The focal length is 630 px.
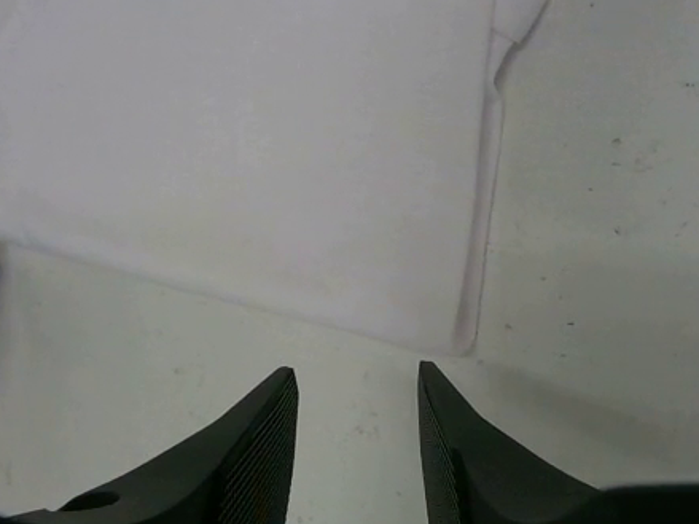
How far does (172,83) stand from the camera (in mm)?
282

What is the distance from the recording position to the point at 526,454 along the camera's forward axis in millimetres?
89

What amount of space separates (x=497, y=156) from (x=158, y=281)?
6.99 inches

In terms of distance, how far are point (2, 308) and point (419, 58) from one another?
1.105ft

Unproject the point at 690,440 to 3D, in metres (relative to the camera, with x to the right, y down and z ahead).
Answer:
(0.085, 0.045, 0.150)

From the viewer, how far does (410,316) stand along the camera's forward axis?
0.204 meters

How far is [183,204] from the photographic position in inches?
11.01

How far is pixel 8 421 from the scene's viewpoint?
16.15 inches

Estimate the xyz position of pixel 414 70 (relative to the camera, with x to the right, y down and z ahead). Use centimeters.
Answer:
(2.1, -6.0, 20.0)

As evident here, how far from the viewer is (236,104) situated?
0.838 ft

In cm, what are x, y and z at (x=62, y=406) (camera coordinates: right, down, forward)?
(-16.4, 8.3, 36.1)

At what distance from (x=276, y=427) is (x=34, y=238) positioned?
12.18 inches

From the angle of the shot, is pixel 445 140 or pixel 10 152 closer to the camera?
pixel 445 140

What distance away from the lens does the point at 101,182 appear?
0.324 m

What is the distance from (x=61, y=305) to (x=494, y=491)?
0.335 m

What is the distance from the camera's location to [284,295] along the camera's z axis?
24.0 centimetres

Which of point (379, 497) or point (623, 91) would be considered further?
point (379, 497)

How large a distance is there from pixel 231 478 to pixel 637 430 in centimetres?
11.7

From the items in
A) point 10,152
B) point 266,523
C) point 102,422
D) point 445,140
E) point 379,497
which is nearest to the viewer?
point 266,523

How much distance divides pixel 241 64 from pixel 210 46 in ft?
0.071

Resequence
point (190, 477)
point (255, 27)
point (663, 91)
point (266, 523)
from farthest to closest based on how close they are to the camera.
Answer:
1. point (255, 27)
2. point (663, 91)
3. point (266, 523)
4. point (190, 477)

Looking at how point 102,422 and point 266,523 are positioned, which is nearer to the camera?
point 266,523

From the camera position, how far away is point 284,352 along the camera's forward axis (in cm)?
24.2
